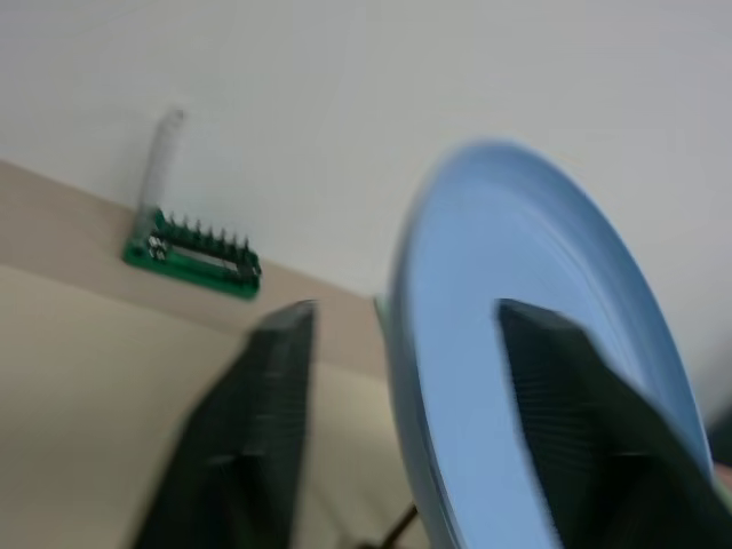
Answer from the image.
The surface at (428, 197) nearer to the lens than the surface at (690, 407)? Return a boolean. True
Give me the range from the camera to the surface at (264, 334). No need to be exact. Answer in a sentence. Seen from the camera, the surface at (264, 334) lies at a depth of 8cm.
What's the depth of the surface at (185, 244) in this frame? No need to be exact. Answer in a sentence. By my estimate, the surface at (185, 244) is 53cm from the camera.
